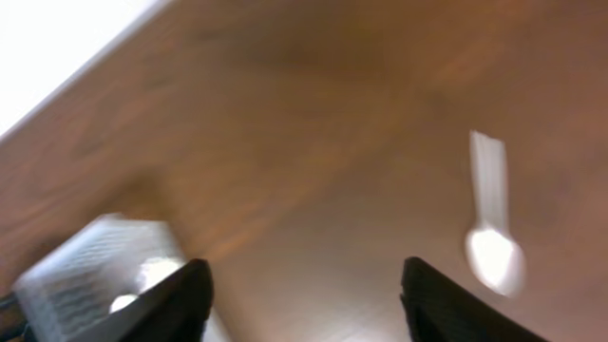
<question>can u tell if the white spoon @ 495,255 is left or right of gripper</question>
<answer>right</answer>
